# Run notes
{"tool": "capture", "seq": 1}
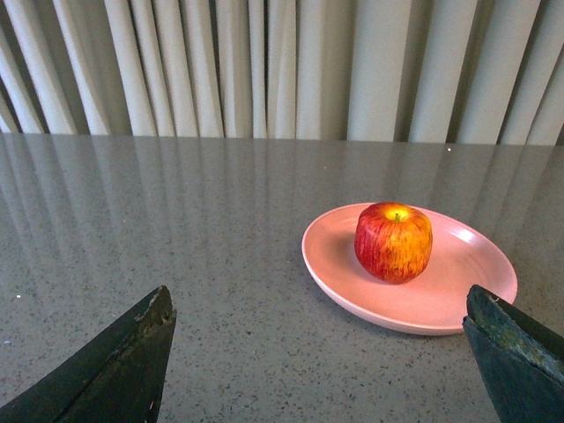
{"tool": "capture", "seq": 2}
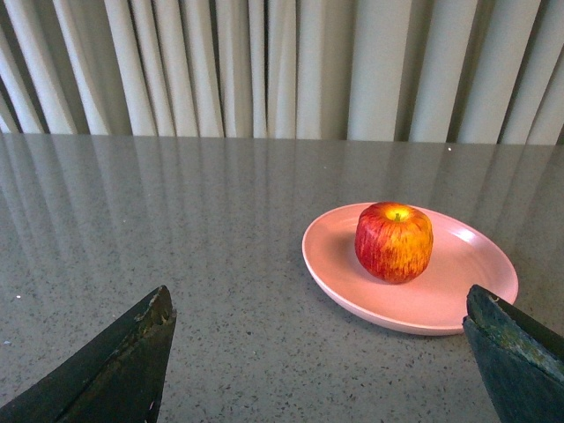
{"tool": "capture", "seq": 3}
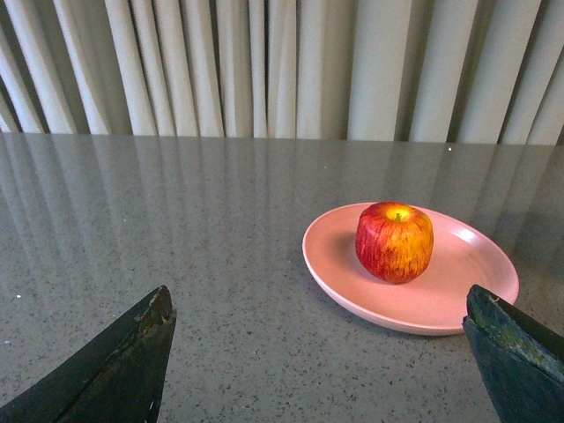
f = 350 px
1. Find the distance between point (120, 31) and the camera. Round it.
around 63cm
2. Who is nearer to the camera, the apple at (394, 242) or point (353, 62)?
the apple at (394, 242)
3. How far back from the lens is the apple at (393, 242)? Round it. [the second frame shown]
around 30cm
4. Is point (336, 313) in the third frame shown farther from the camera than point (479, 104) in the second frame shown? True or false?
false
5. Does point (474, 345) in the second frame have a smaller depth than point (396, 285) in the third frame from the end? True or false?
true
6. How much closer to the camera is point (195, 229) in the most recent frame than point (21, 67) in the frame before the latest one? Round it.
27cm
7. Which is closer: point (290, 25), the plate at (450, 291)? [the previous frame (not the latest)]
the plate at (450, 291)
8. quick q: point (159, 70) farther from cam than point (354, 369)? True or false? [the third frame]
true
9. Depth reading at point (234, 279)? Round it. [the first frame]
around 34cm
